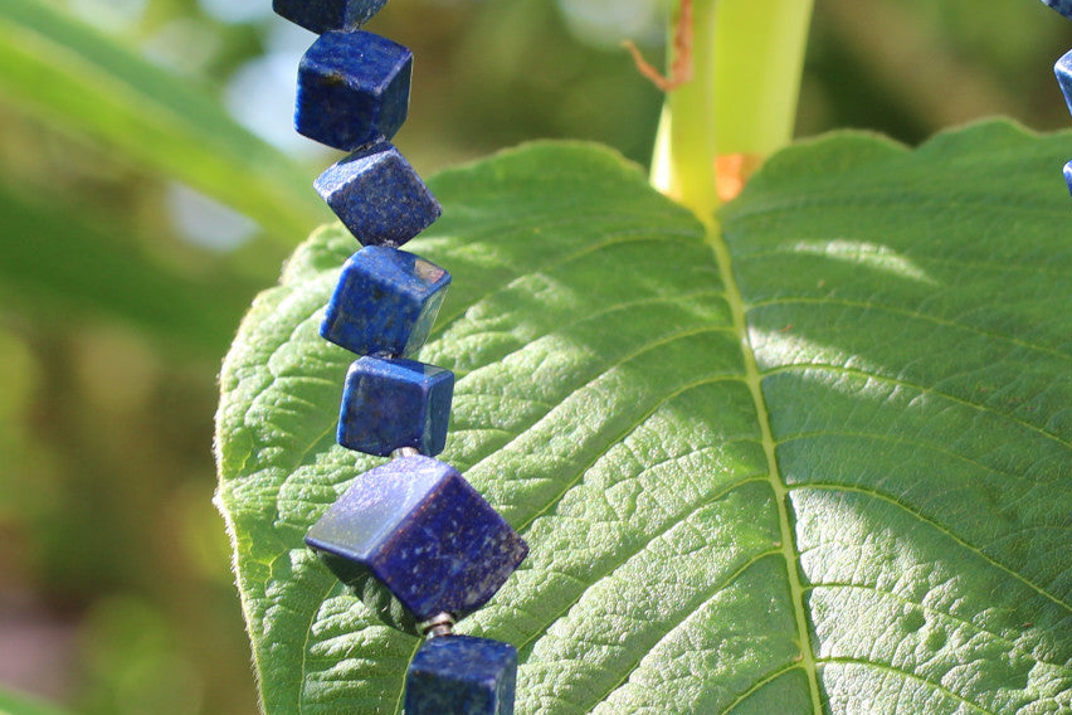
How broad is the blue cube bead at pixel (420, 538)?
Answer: 1.0 cm
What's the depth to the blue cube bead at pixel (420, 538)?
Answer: 18.2 cm
